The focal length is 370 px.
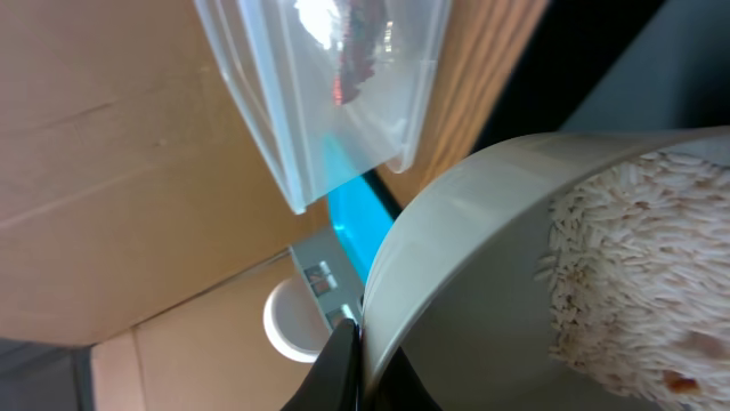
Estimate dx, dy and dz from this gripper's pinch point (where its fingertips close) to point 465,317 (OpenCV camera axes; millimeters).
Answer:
(36, 4, 32)

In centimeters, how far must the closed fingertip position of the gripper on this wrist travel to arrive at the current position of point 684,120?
12.1

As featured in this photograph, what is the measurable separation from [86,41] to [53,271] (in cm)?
54.1

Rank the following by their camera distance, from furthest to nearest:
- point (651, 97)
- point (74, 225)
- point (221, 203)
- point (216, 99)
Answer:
1. point (221, 203)
2. point (74, 225)
3. point (216, 99)
4. point (651, 97)

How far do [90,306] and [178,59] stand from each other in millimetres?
745

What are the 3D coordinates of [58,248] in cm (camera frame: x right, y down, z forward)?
(-58.4, 8.6, 70.7)

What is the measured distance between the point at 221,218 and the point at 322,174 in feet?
2.348

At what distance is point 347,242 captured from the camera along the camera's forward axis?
0.687 meters

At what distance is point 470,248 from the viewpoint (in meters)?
0.066

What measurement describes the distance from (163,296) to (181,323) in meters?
0.100

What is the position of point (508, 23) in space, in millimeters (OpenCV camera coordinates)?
(66, -81, 166)

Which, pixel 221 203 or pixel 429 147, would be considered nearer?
pixel 429 147

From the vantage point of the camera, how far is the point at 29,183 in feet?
1.859

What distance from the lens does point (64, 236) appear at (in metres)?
0.693

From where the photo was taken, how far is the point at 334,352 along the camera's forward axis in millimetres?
74

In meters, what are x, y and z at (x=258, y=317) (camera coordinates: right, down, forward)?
(-0.311, 0.343, 1.113)

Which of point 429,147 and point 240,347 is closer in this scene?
point 429,147

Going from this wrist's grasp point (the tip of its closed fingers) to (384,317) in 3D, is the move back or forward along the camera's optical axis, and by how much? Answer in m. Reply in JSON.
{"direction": "back", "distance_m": 0.019}

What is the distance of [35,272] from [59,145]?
35.6cm

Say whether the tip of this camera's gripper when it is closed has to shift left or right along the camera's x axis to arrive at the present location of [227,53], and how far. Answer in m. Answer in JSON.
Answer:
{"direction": "left", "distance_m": 0.125}

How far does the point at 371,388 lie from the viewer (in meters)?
0.067

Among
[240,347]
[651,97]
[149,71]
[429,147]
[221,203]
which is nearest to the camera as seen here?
[651,97]

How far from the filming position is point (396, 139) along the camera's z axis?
300 millimetres

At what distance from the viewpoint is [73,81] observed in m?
0.480

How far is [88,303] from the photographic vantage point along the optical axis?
0.907 meters

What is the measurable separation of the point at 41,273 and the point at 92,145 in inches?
14.54

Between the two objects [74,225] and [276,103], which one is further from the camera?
[74,225]
